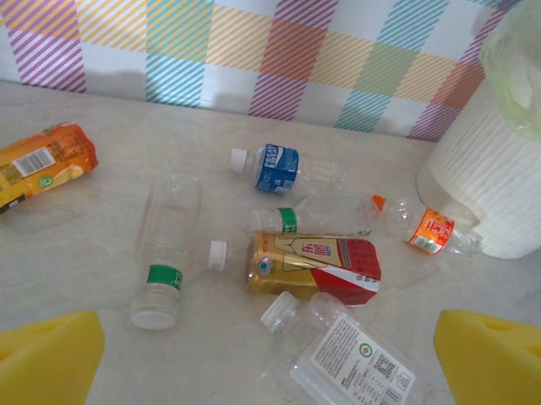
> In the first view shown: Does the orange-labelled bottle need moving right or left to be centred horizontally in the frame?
left
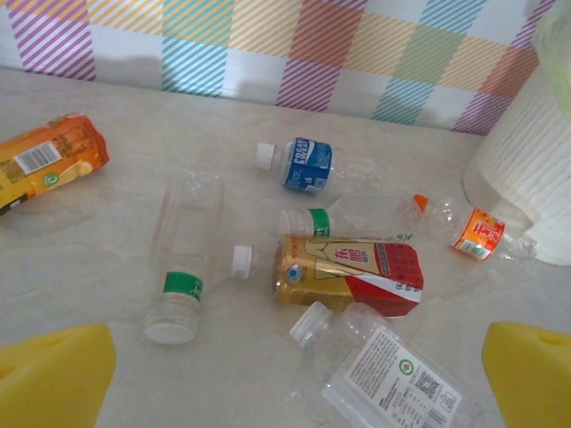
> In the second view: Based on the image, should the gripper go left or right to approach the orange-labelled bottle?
right
